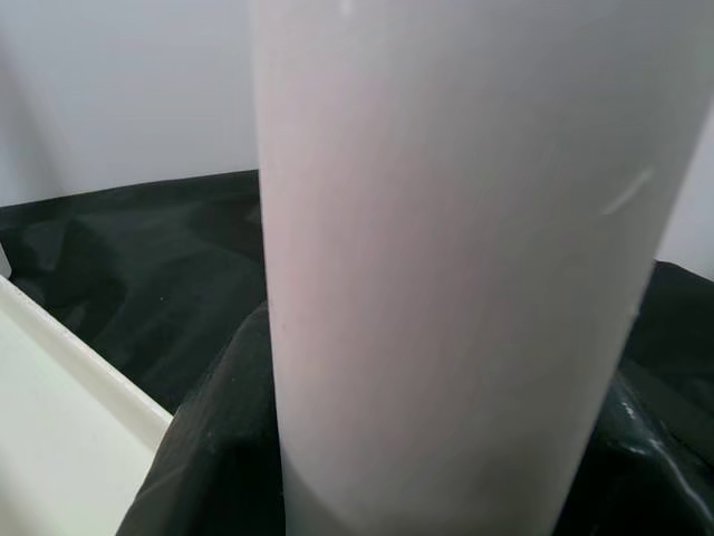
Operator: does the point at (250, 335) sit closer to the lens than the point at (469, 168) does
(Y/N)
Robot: N
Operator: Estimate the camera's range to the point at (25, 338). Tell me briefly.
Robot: I'd say 23.0 centimetres.
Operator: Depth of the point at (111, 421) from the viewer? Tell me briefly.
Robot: Looks like 17.9 centimetres.
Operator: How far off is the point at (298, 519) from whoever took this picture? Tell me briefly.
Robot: It's about 6.1 centimetres away.
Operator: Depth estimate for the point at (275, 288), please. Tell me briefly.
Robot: Estimated at 5.5 centimetres.
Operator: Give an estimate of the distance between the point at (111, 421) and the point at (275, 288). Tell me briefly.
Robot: Roughly 16.4 centimetres.
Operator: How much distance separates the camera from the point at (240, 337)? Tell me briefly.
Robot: Roughly 6.9 centimetres from the viewpoint.
